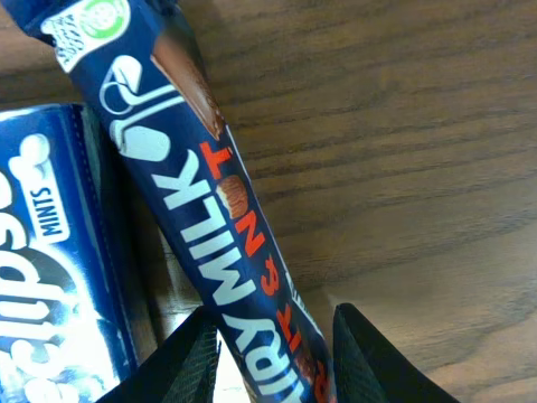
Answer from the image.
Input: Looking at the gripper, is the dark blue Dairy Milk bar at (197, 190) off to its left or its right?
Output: Left, I think.
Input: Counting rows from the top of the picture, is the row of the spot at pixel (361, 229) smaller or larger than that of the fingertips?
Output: The row number is smaller for the spot at pixel (361, 229).
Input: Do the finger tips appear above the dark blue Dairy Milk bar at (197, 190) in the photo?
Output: No.
